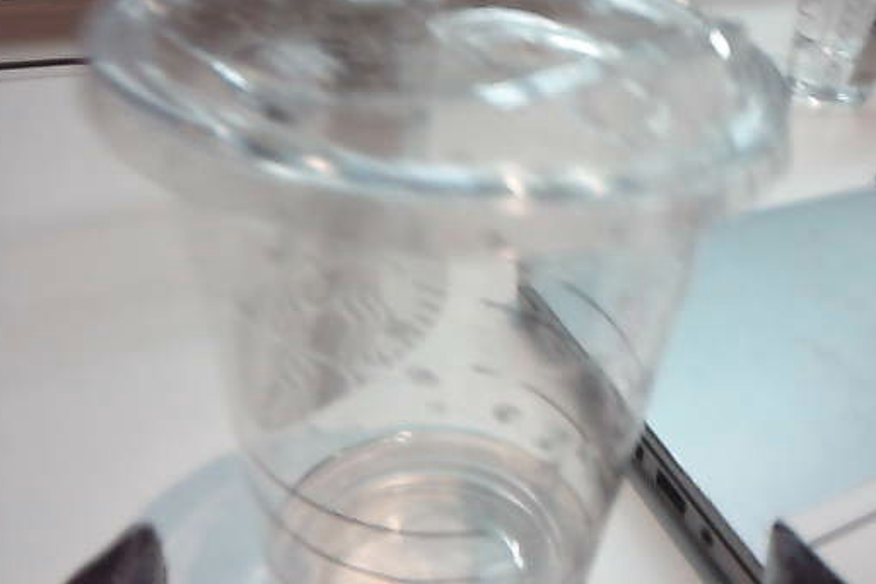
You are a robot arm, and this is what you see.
In image terms, is the laptop seen at 863,328 left of the end effector? Write 1 for yes and 0 for no.

0

What is the depth gap between the gripper fingertips and the laptop seen at 863,328, along the approach direction only? Use metres.

0.165 metres.

